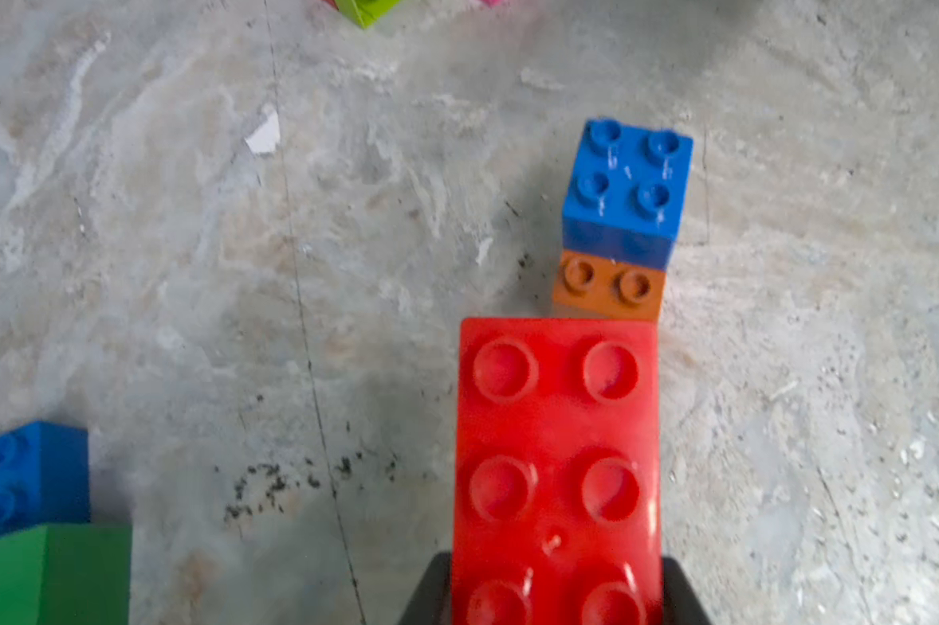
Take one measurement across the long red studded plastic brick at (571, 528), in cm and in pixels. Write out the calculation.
Real size ≈ 3.1 cm
Opposite edges: (454, 528), (659, 528)
Apparent size = 659 − 454 = 205 px
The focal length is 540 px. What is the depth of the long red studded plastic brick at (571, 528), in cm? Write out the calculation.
Depth = focal length × real size ÷ apparent size = 540 × 3.1 ÷ 205 = 8.2 cm
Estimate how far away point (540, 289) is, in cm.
19.8
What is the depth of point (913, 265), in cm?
19.3
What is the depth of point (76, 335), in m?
0.203
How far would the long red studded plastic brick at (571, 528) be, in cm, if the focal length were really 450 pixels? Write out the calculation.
Depth = focal length × real size ÷ apparent size = 450 × 3.1 ÷ 205 = 6.8 cm
